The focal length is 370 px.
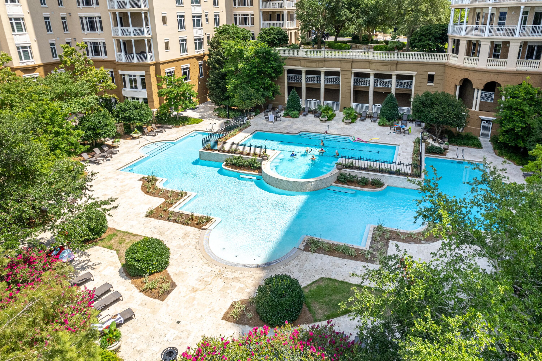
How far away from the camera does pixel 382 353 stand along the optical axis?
11.0m

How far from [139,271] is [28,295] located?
7380 millimetres

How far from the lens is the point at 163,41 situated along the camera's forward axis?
137 ft

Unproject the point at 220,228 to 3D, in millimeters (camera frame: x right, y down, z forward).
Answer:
(-3179, 2997, 23453)

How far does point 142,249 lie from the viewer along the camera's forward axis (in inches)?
750

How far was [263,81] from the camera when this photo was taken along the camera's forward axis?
4256 centimetres

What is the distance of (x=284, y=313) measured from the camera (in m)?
15.6

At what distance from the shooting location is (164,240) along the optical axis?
2214 centimetres

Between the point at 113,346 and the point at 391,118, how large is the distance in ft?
111

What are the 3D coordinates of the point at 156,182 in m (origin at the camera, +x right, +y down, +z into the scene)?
(-9.05, 0.12, 29.31)

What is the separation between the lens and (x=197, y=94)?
4659cm

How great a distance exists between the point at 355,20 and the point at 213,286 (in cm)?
4021

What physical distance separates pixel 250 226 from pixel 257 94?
22.1 meters

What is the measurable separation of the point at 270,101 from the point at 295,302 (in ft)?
114

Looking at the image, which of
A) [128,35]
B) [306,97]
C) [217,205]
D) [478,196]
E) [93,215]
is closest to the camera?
[478,196]

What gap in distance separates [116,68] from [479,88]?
125 feet

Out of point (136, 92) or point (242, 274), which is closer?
point (242, 274)

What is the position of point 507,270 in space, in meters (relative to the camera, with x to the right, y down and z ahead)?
(6.86, 2.61, 10.81)

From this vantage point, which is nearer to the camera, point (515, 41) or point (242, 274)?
point (242, 274)

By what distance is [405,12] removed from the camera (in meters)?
46.1

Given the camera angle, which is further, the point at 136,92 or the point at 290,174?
the point at 136,92

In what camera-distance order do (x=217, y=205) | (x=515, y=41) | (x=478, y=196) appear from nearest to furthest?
(x=478, y=196) → (x=217, y=205) → (x=515, y=41)

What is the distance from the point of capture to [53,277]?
536 inches
